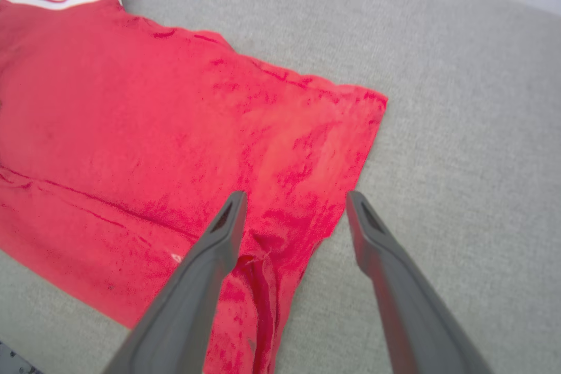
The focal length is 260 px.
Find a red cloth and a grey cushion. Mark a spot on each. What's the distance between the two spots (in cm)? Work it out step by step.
Red cloth: pixel (146, 122), depth ≈ 20.7 cm
Grey cushion: pixel (493, 182), depth ≈ 18.7 cm
Offset in the image plane ≈ 27.4 cm
Depth offset = 20.7 − 18.7 = 2.0 cm
Distance = √(offset in the image plane² + depth offset²) = √(27.4² + 2.0²) = 27.5 cm
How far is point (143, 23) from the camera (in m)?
0.237
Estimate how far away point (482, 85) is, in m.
0.216
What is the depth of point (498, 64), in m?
0.225
